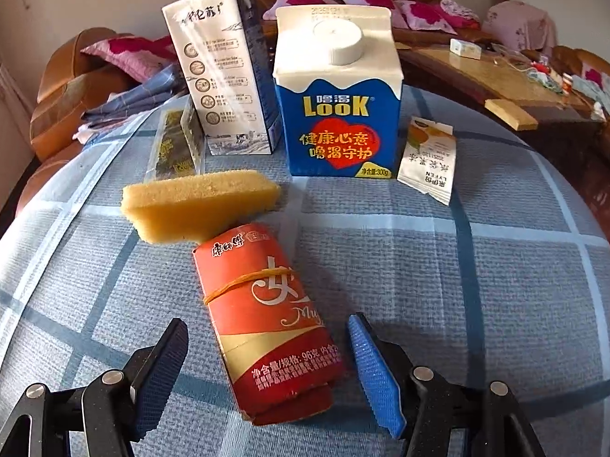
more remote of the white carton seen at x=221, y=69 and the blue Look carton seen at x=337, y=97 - the white carton
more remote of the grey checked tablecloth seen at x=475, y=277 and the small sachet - the small sachet
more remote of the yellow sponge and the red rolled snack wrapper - the yellow sponge
